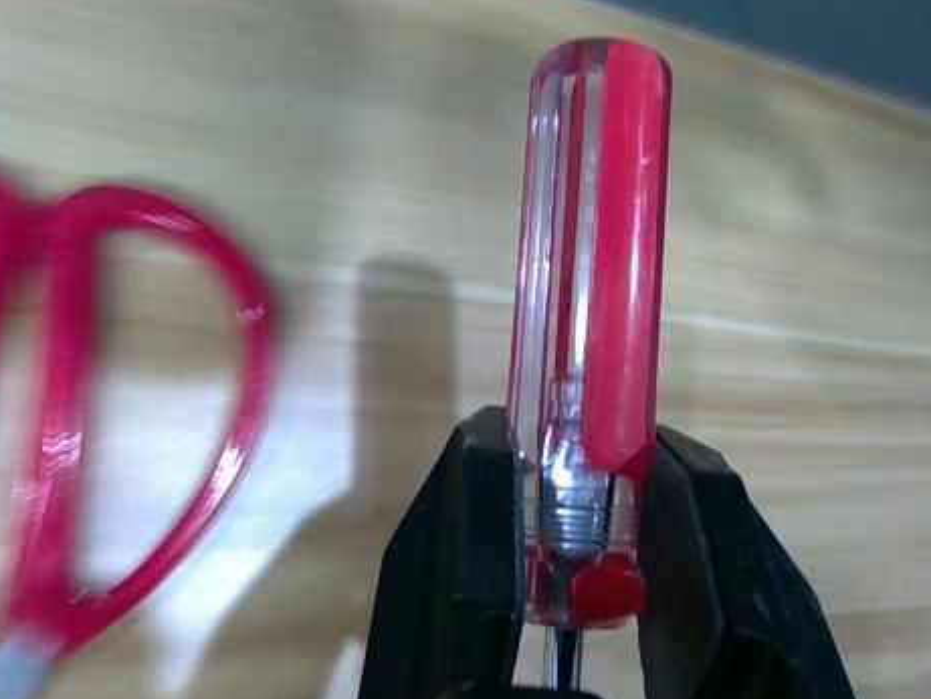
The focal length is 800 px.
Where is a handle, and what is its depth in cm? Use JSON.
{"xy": [53, 607], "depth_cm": 13.6}
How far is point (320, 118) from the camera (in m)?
0.18
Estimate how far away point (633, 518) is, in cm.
11.1
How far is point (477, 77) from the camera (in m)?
0.20
